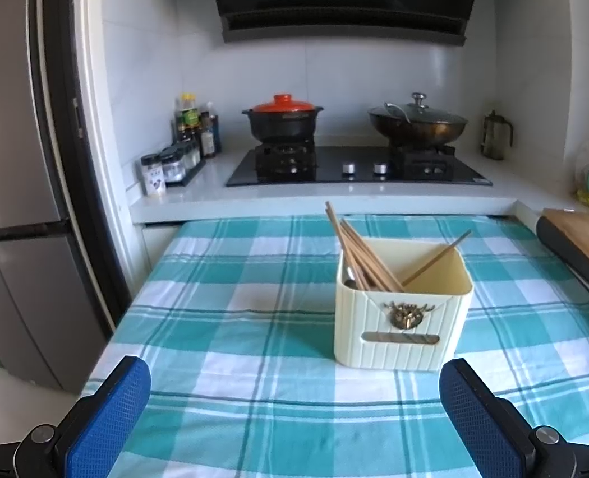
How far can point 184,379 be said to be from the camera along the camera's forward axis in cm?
41.2

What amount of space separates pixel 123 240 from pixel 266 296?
47.4 centimetres

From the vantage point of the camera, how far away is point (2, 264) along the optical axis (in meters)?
0.872

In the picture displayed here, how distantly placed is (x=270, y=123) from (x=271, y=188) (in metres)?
0.227

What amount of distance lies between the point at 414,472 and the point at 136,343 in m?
0.420

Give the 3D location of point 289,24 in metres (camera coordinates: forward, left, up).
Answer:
(1.045, 0.017, 0.752)

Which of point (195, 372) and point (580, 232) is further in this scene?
point (580, 232)

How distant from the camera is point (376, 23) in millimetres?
1025

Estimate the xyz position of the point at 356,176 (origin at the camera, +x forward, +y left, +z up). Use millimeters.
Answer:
(939, -170, 174)

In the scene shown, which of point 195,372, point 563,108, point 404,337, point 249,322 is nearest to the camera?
point 404,337

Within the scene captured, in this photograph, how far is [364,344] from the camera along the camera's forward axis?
1.311 ft

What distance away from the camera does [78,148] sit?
27.05 inches

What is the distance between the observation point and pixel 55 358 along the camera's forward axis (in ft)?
3.487

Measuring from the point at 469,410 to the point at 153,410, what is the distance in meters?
0.395

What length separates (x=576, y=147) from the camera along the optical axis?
0.777 metres

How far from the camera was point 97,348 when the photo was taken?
100.4 cm

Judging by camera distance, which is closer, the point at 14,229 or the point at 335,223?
the point at 335,223

